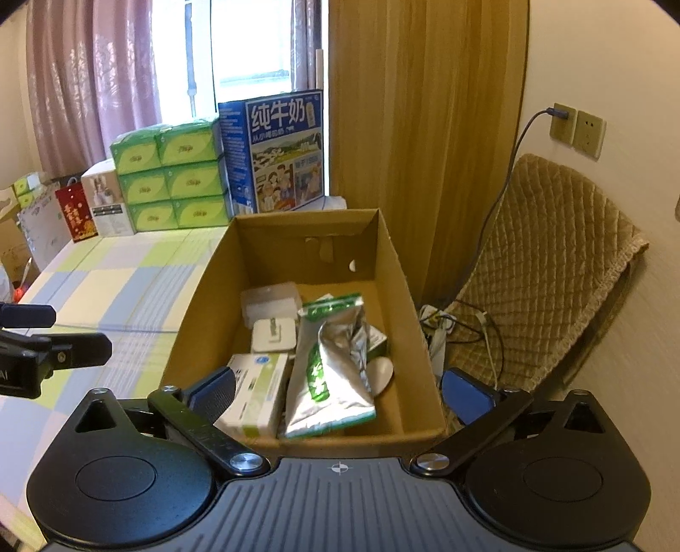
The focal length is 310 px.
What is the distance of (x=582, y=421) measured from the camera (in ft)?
0.216

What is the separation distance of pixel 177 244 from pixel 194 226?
0.224ft

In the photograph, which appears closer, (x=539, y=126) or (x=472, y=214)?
(x=539, y=126)

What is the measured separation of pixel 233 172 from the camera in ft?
1.997

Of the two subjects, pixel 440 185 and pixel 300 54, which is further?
pixel 300 54

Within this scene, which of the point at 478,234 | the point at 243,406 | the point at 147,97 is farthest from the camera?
the point at 147,97

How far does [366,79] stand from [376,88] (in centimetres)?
3.0

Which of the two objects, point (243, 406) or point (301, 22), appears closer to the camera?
point (243, 406)

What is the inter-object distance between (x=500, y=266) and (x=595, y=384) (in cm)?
38.0

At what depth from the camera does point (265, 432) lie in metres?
0.262

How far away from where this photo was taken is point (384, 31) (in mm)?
524

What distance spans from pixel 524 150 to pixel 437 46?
346 millimetres

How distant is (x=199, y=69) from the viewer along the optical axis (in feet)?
4.208

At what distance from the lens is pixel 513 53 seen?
1.759 feet

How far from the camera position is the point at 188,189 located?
0.613 meters

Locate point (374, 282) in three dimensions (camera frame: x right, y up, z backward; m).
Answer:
(0.060, 0.019, -0.515)

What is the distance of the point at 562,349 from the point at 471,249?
1.646ft

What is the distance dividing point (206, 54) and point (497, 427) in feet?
6.255

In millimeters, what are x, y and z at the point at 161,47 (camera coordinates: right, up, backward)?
(-887, 1242, -1052)

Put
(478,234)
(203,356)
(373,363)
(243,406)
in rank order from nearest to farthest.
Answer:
(243,406) → (203,356) → (373,363) → (478,234)

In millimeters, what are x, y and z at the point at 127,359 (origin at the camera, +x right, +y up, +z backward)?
(-314, -97, -395)

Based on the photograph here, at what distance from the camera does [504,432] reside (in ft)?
0.221

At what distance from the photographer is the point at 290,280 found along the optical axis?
0.511 metres
